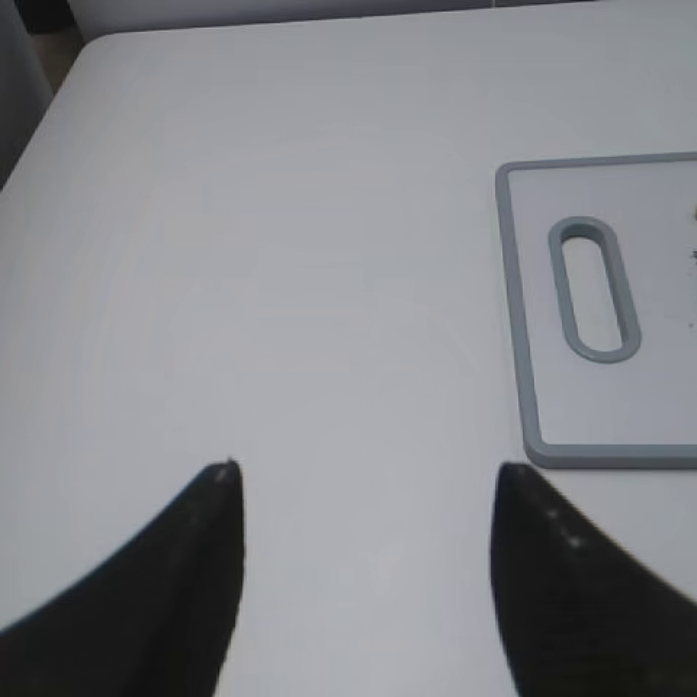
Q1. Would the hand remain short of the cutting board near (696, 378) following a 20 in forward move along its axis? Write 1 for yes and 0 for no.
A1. 0

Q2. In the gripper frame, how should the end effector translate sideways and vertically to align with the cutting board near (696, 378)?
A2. 6.9 in to the right and 3.3 in down

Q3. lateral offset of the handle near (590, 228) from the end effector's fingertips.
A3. 5.7 in to the right

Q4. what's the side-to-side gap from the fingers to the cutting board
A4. 6.9 in to the right

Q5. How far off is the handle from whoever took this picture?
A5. 17.8 in

